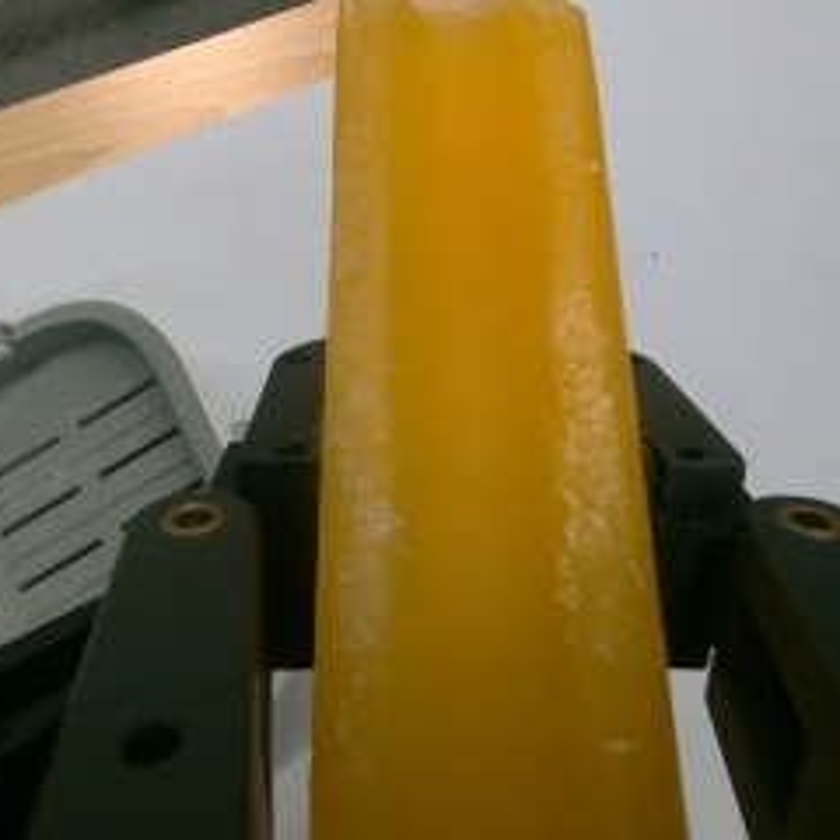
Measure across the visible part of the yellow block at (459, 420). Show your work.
Physical size ~ 3.2 cm
Edge pixels: (327, 420), (635, 420)
Size in pixels = 635 - 327 = 308 px
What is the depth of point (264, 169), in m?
0.284
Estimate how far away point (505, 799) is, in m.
0.066
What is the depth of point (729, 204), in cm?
29.5
